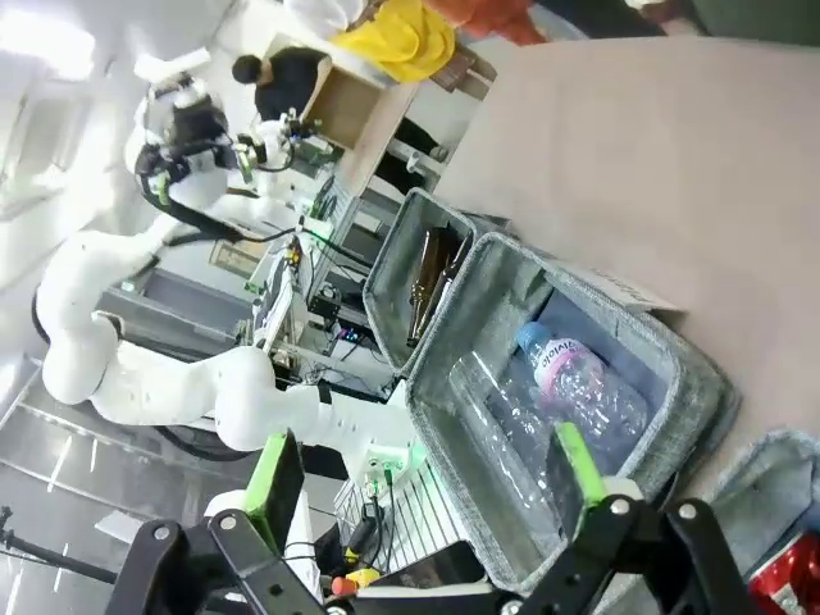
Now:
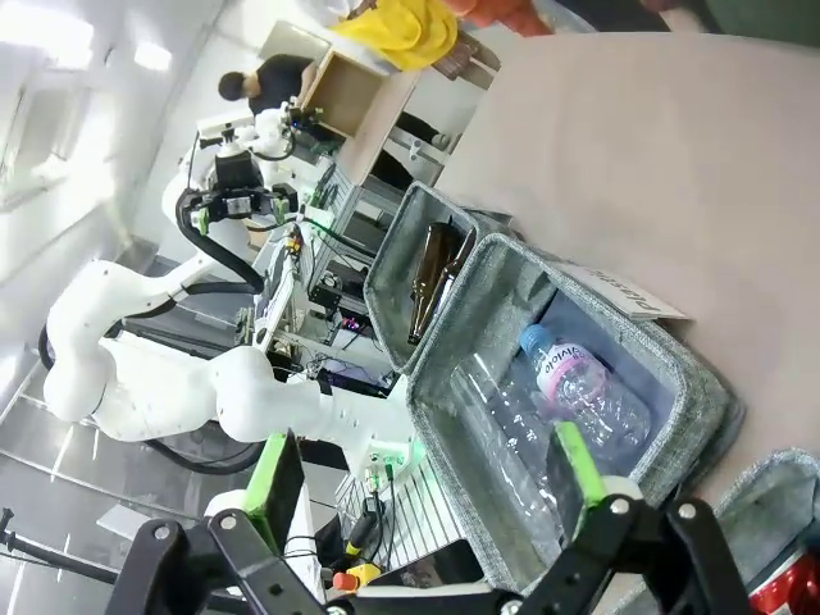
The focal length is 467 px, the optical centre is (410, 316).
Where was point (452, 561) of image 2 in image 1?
[452, 563]
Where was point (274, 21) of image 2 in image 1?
[273, 33]
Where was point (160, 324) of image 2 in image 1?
[160, 337]
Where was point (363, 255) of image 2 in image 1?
[362, 266]
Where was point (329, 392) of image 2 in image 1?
[328, 400]
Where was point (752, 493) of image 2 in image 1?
[749, 474]
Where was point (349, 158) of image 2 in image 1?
[348, 169]
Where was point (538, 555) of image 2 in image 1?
[538, 549]
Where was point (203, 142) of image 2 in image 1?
moved
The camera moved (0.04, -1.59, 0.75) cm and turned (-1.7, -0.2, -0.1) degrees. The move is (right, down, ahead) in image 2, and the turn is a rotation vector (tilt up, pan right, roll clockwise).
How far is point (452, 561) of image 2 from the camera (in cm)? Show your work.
Same point in image 1: (452, 563)
Lens distortion: too large to triangulate
Depth by eye ≈ 56.9 cm
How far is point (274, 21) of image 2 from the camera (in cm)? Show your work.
Same point in image 1: (273, 33)
Lens distortion: too large to triangulate
Depth by eye ≈ 403.6 cm
